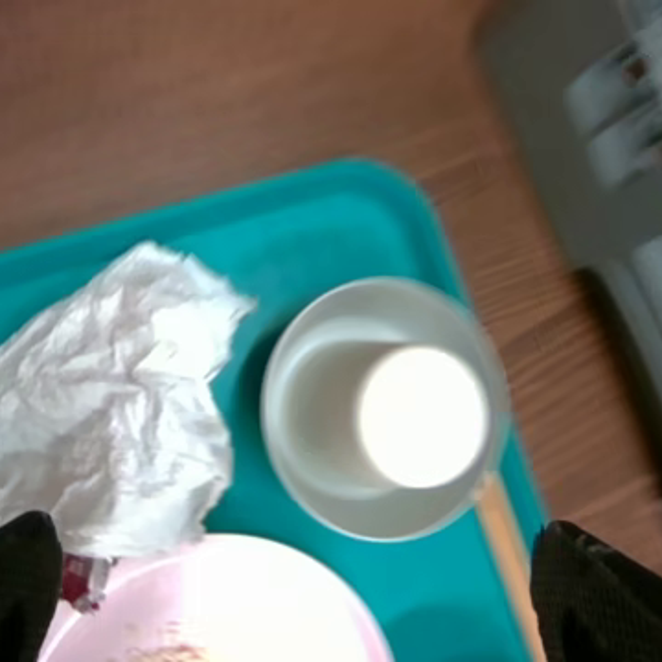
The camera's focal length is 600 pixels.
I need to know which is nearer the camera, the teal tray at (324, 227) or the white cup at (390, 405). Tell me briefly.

The white cup, I think.

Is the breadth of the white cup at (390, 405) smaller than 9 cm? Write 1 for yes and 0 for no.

1

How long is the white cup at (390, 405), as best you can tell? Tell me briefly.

8.7 cm or so.

